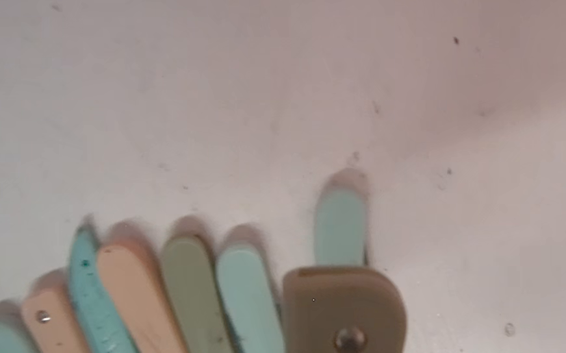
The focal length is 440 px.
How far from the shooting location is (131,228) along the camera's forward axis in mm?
212

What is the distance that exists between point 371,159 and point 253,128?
5.3 cm

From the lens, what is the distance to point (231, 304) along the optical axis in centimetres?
19.5

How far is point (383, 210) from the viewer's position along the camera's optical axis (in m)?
0.190

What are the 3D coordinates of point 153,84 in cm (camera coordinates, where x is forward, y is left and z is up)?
(21.2, 5.3, 3.5)

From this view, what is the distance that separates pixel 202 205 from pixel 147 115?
0.043m

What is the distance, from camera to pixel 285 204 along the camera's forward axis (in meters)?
0.199

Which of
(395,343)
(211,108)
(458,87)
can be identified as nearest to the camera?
(395,343)

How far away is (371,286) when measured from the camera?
0.068 metres

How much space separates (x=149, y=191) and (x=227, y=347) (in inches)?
2.90

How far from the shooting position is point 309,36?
20.0 cm

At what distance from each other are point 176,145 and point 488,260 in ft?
0.481

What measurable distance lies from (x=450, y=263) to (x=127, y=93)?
0.158 meters

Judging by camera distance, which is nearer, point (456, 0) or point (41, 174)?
point (456, 0)

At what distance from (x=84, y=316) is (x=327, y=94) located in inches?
5.67

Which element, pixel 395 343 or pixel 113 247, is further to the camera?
pixel 113 247

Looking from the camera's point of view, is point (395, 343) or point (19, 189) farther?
point (19, 189)

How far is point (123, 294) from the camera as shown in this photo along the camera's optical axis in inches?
7.97

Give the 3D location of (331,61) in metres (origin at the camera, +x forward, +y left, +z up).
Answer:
(0.197, -0.023, 0.044)

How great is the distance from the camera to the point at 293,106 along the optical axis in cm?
20.0

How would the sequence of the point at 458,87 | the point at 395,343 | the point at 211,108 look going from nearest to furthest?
1. the point at 395,343
2. the point at 458,87
3. the point at 211,108

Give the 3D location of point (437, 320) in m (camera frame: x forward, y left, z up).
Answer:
(0.184, -0.070, -0.061)

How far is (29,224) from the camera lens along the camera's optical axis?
0.728ft
